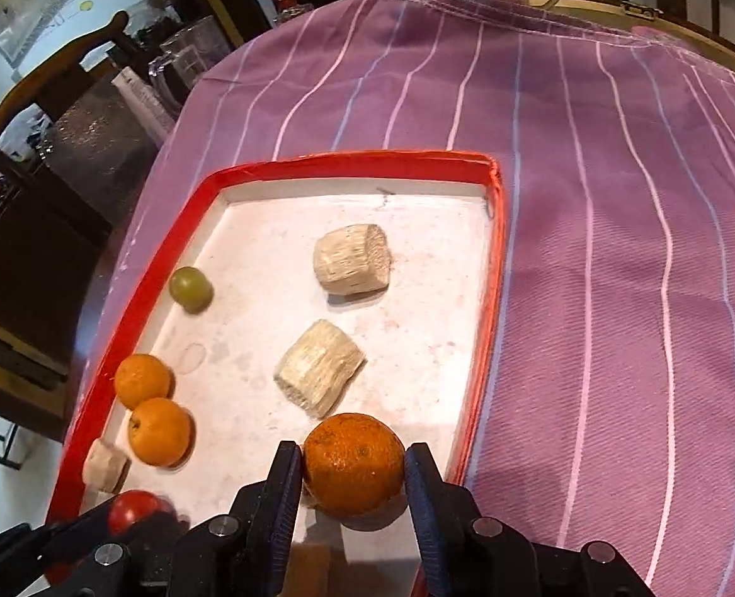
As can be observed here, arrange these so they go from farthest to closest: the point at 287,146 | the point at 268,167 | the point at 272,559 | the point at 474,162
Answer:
the point at 287,146 → the point at 268,167 → the point at 474,162 → the point at 272,559

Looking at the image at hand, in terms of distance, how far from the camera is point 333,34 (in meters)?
0.32

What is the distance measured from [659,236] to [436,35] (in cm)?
30.0

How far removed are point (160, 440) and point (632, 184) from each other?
29.4 cm

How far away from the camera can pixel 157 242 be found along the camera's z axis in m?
0.28

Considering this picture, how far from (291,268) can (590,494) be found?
0.19 metres

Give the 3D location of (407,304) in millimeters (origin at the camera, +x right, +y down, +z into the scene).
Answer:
(19, 3, 185)

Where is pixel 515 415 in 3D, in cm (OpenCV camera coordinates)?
(6.0, 4.5, 14.2)

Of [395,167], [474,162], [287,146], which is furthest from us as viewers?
[287,146]

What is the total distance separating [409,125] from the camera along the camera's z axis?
0.816ft

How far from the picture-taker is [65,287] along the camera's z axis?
87.1 centimetres

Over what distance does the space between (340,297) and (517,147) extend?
0.15 metres

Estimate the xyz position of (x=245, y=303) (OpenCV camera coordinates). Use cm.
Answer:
(-7.0, 0.2, 21.6)

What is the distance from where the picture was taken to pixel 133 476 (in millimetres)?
173

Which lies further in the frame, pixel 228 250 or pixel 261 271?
pixel 228 250

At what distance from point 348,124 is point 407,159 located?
0.270 feet

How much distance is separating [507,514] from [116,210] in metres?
0.71

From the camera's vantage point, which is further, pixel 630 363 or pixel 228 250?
pixel 228 250

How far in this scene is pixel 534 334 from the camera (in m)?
0.16

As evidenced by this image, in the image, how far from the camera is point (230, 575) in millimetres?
58

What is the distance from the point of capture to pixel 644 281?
0.15 meters

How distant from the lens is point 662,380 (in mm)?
129

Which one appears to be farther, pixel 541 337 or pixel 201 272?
pixel 201 272
